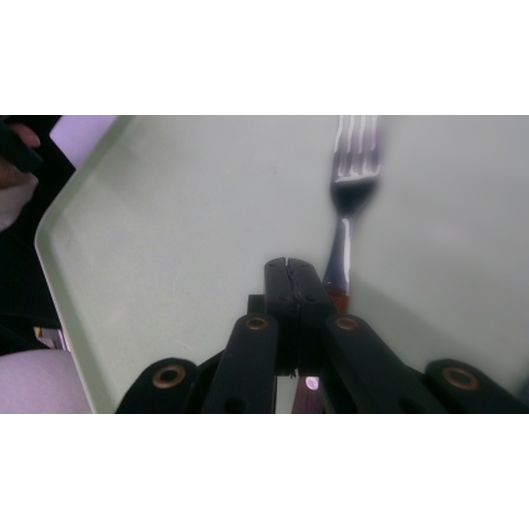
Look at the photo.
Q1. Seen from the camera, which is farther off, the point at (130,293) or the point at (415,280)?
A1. the point at (130,293)

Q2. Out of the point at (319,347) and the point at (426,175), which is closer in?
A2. the point at (319,347)

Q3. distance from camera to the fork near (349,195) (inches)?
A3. about 5.4 in

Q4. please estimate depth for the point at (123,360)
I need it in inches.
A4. about 6.9 in

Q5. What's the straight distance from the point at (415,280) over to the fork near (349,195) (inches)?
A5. about 2.1 in

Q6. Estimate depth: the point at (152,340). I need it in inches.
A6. about 6.6 in

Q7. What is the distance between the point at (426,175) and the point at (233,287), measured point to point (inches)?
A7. about 4.3 in

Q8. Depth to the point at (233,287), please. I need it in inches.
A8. about 6.0 in

